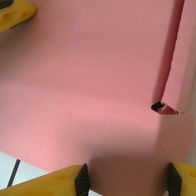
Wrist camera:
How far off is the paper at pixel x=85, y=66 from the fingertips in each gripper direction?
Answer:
Move the gripper 2.0 cm left, 3.9 cm up and 3.0 cm forward.
